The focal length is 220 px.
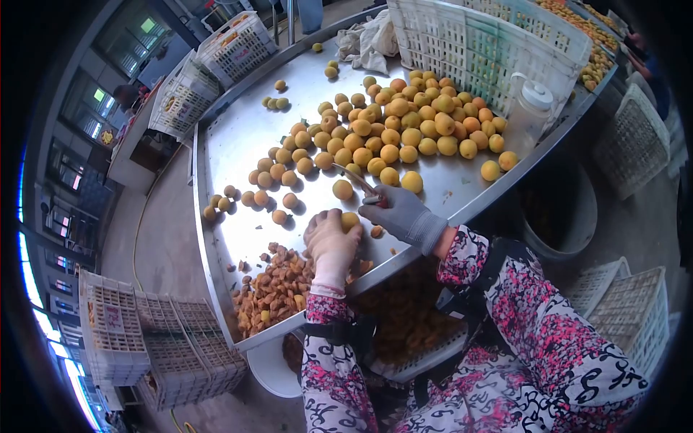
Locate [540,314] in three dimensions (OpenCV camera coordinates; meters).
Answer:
(0.228, 0.122, 0.186)

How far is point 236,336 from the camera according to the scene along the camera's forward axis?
0.431 metres

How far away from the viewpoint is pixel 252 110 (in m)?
0.710

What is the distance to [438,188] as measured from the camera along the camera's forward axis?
440 millimetres

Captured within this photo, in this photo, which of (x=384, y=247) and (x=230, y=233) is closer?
(x=384, y=247)

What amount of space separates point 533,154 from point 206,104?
1282 millimetres

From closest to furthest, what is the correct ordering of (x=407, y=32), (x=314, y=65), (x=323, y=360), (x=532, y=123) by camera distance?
1. (x=323, y=360)
2. (x=532, y=123)
3. (x=407, y=32)
4. (x=314, y=65)

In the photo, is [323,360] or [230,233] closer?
[323,360]

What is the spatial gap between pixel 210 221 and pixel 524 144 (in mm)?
880

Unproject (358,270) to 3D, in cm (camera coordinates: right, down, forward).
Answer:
(0.0, 10.4, 42.4)

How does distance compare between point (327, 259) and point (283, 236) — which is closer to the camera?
point (327, 259)

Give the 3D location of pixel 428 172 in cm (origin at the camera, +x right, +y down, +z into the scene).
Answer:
(15.7, -10.0, 46.9)

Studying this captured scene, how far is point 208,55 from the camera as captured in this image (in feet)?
1.936

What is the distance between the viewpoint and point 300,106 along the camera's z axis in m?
0.648

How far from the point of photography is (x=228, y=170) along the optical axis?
649mm

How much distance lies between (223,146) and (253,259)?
1.601ft

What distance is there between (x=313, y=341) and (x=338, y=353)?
41 mm

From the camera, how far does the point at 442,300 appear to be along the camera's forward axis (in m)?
0.255

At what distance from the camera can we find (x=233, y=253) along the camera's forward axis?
539 mm

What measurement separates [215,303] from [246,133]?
22.49 inches

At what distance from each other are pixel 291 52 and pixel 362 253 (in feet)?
3.185

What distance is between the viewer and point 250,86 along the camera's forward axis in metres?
0.800

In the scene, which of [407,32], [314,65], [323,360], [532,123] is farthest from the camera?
[314,65]
